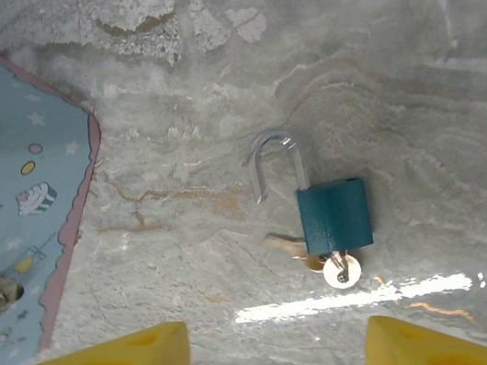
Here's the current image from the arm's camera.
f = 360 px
Prompt: my fingertips and the small blue padlock at (335, 218), less than 0.02m apart? Write 1 for yes and 0 for no.
Response: 0

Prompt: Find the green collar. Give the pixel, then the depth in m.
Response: Not visible.

